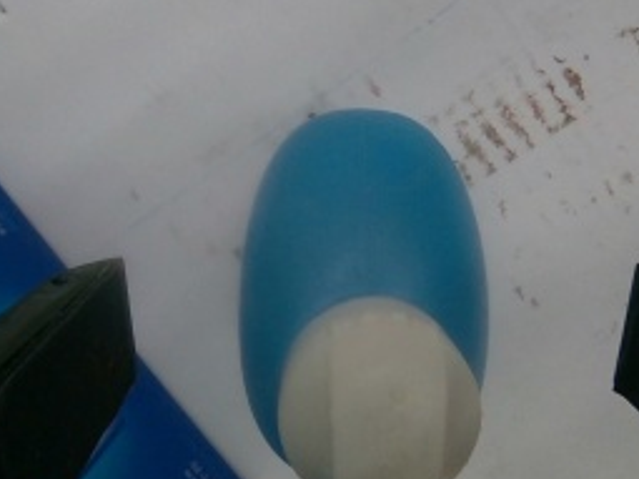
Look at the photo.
lens-to-spot at x=587, y=99 distance: 0.253 m
the spot at x=542, y=460 depth (from camera): 0.292 m
sensor-to-spot at x=194, y=447 distance: 0.265 m
the spot at x=560, y=334–the spot at x=587, y=99 distance: 0.116 m
